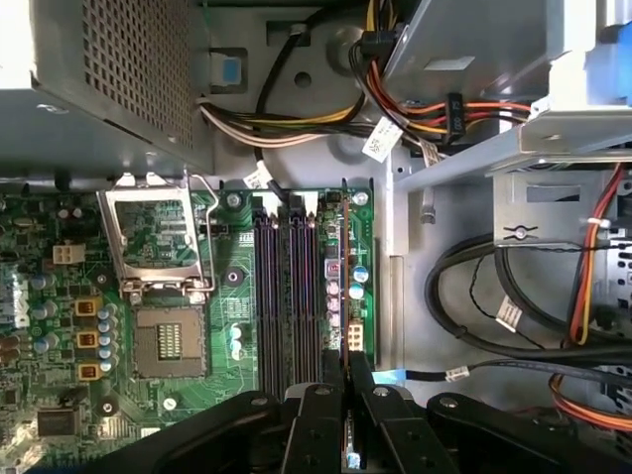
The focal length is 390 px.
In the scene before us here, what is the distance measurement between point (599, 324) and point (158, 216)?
0.891ft

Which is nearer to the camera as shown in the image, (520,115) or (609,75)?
(609,75)

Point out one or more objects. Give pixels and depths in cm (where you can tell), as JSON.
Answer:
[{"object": "perforated power supply", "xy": [109, 69], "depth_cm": 11.1}, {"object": "open CPU socket", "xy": [170, 342], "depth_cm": 22.3}, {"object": "ram", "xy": [343, 287]}]

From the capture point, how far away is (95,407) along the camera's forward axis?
224 millimetres

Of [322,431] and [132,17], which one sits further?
[132,17]

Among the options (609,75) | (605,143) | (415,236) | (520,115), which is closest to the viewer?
(609,75)

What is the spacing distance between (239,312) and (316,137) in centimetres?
11.0

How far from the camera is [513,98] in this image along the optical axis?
211mm

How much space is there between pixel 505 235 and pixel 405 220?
59mm

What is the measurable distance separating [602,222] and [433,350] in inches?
4.56

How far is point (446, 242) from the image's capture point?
239 mm

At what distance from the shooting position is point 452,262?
0.230 meters

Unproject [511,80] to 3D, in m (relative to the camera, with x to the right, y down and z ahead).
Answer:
(0.094, -0.075, 0.187)

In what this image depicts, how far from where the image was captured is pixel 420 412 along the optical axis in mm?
104

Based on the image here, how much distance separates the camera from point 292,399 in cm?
11.4

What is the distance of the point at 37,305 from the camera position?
0.215m

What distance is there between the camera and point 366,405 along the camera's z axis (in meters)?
0.107

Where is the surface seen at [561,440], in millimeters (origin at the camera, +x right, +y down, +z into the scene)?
(54, 45, 85)
